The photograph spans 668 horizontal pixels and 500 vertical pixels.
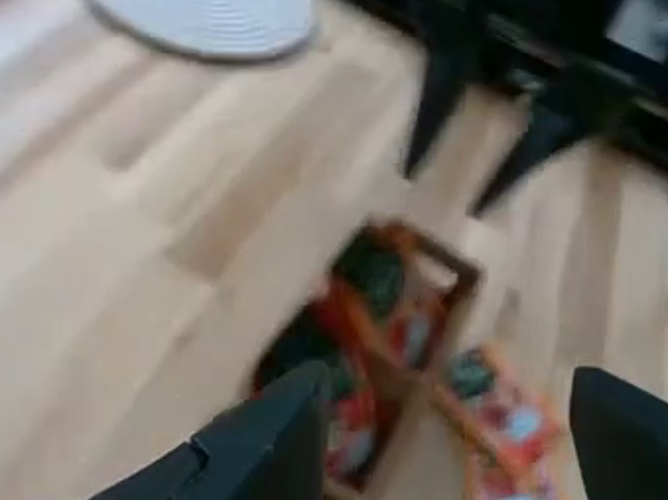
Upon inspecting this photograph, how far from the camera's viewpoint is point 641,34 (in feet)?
0.829

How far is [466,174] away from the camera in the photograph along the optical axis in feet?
1.774

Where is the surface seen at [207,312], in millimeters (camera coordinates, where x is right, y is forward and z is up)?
(-73, 386, -37)

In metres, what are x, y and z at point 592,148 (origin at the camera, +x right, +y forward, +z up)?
(0.262, 0.629, 0.103)

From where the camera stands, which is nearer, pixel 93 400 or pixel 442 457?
pixel 93 400

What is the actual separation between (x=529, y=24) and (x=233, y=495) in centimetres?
26.2

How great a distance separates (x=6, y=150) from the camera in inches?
16.56

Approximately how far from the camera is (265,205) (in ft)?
1.483

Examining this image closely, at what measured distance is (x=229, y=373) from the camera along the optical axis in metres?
0.364

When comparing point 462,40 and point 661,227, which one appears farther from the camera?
point 661,227

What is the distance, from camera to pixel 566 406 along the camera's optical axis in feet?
1.349

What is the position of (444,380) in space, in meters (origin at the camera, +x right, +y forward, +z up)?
(0.069, 0.391, -0.082)

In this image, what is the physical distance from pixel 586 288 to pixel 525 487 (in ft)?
0.637

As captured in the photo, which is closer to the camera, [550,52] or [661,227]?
[550,52]

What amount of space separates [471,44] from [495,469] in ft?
0.783

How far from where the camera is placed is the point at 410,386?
0.339 meters

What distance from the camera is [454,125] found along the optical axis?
580 mm

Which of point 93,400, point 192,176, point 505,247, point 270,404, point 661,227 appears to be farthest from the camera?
point 661,227

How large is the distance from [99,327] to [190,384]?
0.192 ft

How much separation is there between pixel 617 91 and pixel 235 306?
0.246 metres

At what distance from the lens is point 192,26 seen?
0.544 metres

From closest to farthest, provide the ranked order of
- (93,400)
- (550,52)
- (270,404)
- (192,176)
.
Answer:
(270,404)
(550,52)
(93,400)
(192,176)

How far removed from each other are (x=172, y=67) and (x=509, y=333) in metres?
0.327
